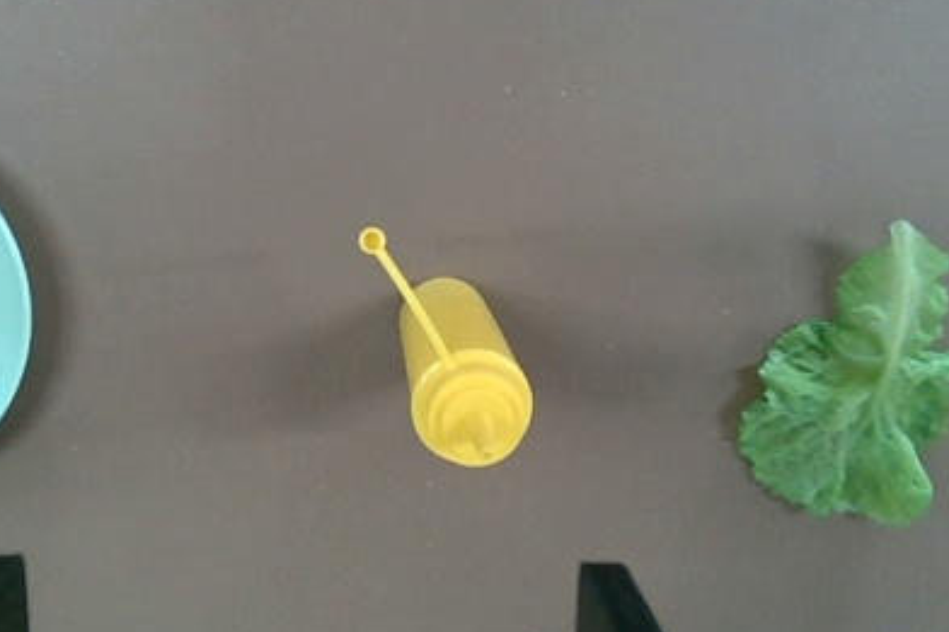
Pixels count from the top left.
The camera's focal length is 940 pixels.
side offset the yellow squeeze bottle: Right: 5 centimeters
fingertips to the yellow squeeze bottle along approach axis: 19 centimeters
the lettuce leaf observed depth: 49 centimeters
